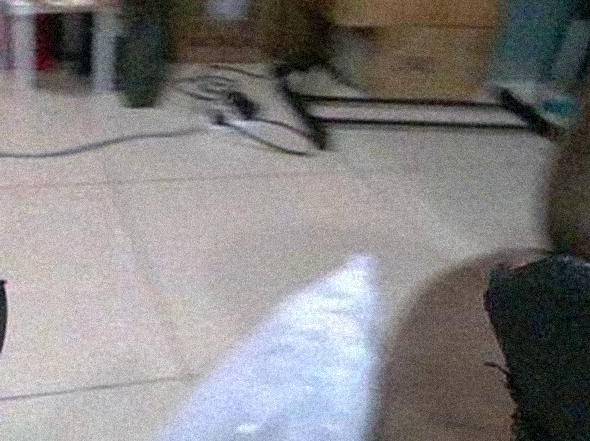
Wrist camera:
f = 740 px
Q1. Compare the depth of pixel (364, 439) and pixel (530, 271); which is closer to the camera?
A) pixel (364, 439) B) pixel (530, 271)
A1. B) pixel (530, 271)

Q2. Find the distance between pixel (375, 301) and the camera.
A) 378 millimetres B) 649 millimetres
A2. B) 649 millimetres

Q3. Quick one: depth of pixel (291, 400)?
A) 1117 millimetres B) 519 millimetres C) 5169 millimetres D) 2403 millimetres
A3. B) 519 millimetres

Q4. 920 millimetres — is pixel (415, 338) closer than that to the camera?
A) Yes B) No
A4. A) Yes

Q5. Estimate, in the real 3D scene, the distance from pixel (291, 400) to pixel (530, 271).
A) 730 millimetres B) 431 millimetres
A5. B) 431 millimetres

